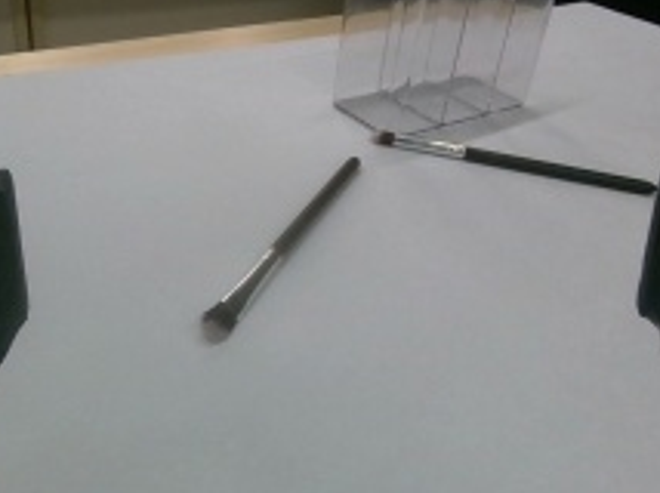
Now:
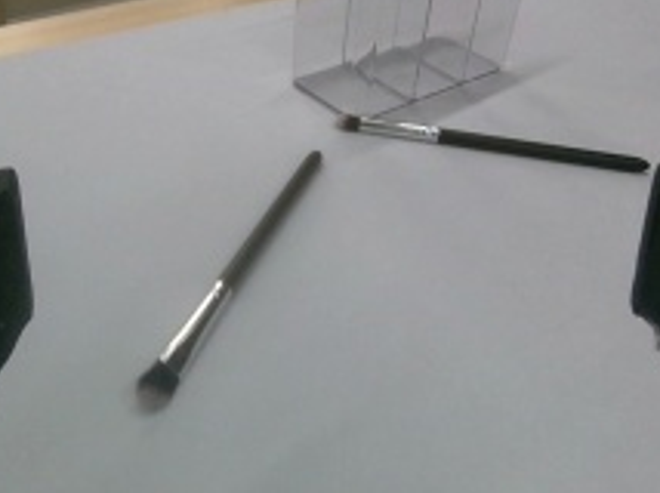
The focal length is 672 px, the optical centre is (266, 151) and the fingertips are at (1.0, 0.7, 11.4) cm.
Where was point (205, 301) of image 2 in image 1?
[260, 261]
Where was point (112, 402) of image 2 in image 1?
[178, 334]
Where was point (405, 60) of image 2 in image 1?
[435, 92]
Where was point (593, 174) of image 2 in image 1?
[605, 193]
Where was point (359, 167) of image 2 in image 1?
[392, 175]
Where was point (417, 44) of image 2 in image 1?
[446, 81]
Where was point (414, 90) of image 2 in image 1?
[443, 117]
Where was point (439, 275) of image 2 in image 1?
[464, 262]
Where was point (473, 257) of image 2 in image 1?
[495, 250]
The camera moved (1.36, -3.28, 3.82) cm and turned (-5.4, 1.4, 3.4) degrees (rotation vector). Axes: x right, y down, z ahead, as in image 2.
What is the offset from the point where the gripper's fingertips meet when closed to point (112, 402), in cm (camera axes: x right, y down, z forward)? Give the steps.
In image 1: (178, 334)
Lens distortion: small
Without the rotation = (178, 334) rotated by (5.4, -1.4, -3.4) degrees = (172, 273)
Disparity in y = 273 - 402 = -129 px
Pixels from centre = 273 - 151 = 122 px
Depth = (focal length * move down - pixels from centre * move ahead) / disparity = (672 * (-3.28) - 122 * 3.82) / (-129) = (-2204.16 - 466.04) / (-129) = -2670.2 / (-129) = 20.7 cm
Right of the camera = (x - centre x) * depth / focal length = (112 - 266) * 20.7 / 672 = -4.7 cm
Down from the camera = (y - centre y) * depth / focal length = (402 - 151) * 20.7 / 672 = 7.7 cm
Offset = (right, down, depth) - fingertips = (-4.7, 7.7, 20.7) - (1.0, 0.7, 11.4) = (-5.7, 7.0, 9.3) cm
Between the fingers? no
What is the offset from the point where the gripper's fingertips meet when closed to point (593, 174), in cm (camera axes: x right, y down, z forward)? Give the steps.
In image 1: (605, 193)
Lens distortion: small
Without the rotation = (605, 193) rotated by (5.4, -1.4, -3.4) degrees = (585, 110)
Disparity in y = 110 - 174 = -64 px
Pixels from centre = 110 - 151 = -41 px
Depth = (focal length * move down - pixels from centre * move ahead) / disparity = (672 * (-3.28) - (-41) * 3.82) / (-64) = (-2204.16 - (-156.62)) / (-64) = -2047.54 / (-64) = 32.0 cm
Right of the camera = (x - centre x) * depth / focal length = (593 - 266) * 32.0 / 672 = 15.6 cm
Down from the camera = (y - centre y) * depth / focal length = (174 - 151) * 32.0 / 672 = 1.1 cm
Offset = (right, down, depth) - fingertips = (15.6, 1.1, 32.0) - (1.0, 0.7, 11.4) = (14.6, 0.4, 20.6) cm
Between the fingers? no
